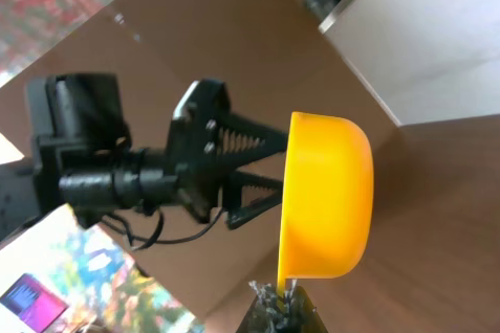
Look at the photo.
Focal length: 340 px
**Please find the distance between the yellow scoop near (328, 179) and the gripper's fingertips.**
It measures 0.038 metres.

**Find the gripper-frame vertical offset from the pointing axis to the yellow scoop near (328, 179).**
Move the gripper 0.027 metres up.

